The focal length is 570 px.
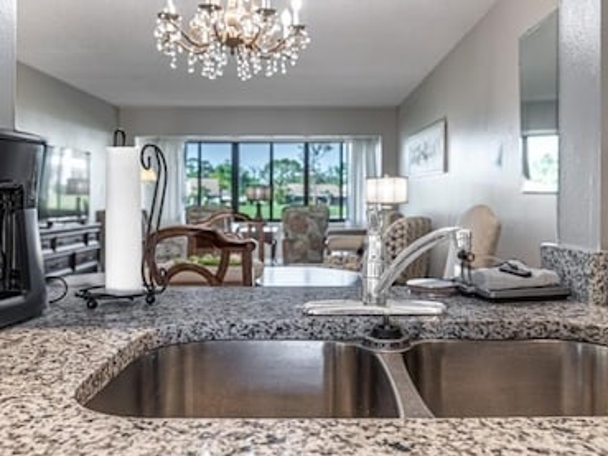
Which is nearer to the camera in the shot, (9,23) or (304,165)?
(9,23)

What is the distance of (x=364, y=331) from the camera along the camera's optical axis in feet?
3.64

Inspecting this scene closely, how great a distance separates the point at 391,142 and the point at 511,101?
4.40 meters

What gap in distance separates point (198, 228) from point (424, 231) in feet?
6.14

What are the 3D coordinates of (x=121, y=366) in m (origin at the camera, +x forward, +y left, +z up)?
(0.93, 0.29, -0.22)

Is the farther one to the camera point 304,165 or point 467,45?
point 304,165

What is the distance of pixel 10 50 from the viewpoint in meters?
1.43

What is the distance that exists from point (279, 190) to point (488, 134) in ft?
17.1

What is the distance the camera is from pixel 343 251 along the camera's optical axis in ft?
19.6

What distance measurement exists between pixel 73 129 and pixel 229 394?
5.59m

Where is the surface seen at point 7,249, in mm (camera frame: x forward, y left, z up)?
(1124, 577, -40)

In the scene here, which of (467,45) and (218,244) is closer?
(218,244)

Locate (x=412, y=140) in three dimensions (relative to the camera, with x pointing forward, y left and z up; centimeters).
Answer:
(626, -122, 98)

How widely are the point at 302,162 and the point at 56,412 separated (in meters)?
7.97

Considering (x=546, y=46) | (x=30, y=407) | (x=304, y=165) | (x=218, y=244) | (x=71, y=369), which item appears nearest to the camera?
(x=30, y=407)

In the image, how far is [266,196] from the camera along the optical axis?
8.56 meters

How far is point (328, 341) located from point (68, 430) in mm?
581

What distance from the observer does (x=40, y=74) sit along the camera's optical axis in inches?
208

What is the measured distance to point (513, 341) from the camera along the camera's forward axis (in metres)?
1.10

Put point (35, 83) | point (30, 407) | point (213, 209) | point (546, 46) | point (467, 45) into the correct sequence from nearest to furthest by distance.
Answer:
point (30, 407) → point (546, 46) → point (467, 45) → point (35, 83) → point (213, 209)

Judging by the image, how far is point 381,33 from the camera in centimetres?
404

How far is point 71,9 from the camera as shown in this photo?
3.56 metres

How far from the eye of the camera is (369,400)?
1062mm
